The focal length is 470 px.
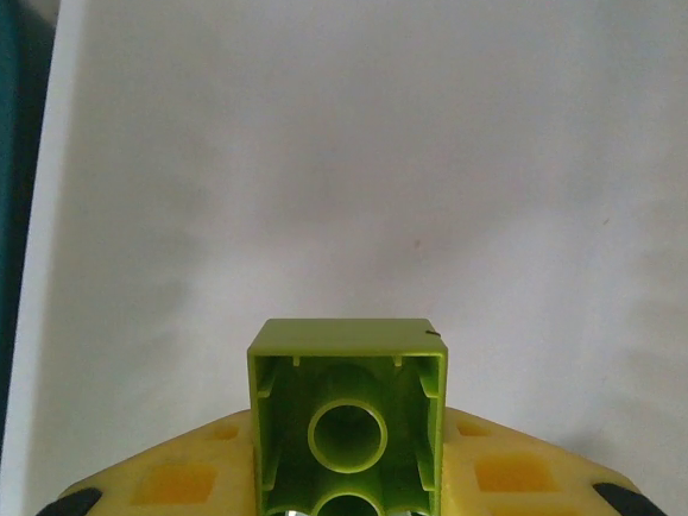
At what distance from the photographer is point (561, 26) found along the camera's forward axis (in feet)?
0.482

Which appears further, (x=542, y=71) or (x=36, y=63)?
(x=542, y=71)

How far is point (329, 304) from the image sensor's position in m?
0.150

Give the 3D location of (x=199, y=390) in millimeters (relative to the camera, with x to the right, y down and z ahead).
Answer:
(-47, 43, 149)

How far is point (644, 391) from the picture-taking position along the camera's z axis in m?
0.152

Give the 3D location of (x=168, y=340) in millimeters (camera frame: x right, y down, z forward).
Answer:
(-55, 26, 143)

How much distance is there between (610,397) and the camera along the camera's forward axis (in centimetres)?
14.9

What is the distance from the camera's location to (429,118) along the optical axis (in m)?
0.148

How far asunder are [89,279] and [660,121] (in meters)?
0.182

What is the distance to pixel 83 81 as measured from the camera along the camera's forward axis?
0.464 feet

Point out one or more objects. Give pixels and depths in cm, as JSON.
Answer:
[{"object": "white tub", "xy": [372, 151], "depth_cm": 14.8}, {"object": "lime brick", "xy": [348, 430], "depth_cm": 7.8}]

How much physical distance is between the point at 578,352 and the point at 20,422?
15.1 centimetres

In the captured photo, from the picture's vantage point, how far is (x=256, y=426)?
0.071 m

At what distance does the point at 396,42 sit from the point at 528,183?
0.062m

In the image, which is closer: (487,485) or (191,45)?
(487,485)

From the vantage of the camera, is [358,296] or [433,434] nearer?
[433,434]

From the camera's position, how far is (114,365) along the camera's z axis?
0.417 feet

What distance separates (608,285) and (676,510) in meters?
0.078
